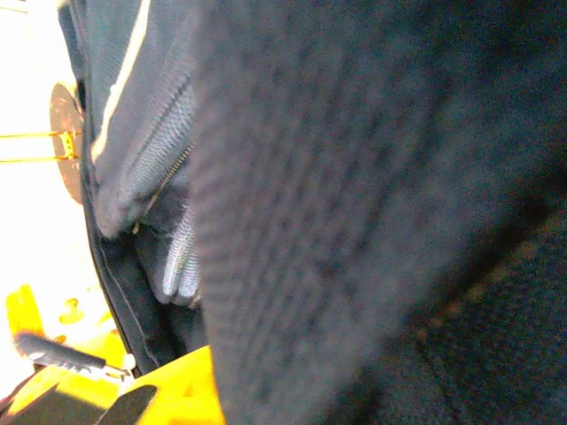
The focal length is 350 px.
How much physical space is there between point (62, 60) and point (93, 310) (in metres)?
0.336

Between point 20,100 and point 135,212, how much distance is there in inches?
22.53

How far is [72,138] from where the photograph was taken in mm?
426

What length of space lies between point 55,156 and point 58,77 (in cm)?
11.6

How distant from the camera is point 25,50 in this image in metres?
0.570

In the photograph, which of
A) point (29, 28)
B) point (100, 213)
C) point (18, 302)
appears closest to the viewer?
point (100, 213)

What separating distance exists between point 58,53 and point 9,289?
0.314 meters

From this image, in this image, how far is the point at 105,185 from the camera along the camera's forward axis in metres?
0.174

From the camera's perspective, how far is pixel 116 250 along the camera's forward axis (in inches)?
7.83

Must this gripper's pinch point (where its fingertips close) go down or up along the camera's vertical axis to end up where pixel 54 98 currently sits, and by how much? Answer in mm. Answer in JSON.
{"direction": "up", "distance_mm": 185}

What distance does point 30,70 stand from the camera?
57.4 cm

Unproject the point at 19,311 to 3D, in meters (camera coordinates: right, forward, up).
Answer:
(-0.323, 0.423, -0.117)

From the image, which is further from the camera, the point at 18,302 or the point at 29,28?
the point at 29,28

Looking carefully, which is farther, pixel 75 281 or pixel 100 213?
pixel 75 281

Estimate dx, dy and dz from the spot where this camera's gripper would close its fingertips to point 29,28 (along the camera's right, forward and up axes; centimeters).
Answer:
(-40.1, 45.3, 33.1)

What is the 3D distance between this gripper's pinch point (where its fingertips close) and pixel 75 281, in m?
0.470

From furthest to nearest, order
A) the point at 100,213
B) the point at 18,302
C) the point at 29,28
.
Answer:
1. the point at 29,28
2. the point at 18,302
3. the point at 100,213

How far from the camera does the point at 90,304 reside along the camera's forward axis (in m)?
0.468

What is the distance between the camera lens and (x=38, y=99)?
0.580 m

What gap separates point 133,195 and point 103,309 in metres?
0.396

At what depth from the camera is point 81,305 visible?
0.459 m

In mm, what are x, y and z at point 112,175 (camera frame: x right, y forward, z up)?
(-83, 168, 19)

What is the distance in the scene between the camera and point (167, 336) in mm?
197

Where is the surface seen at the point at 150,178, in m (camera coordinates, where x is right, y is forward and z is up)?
(-0.056, 0.146, 0.016)

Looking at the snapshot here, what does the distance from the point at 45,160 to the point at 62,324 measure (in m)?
0.221
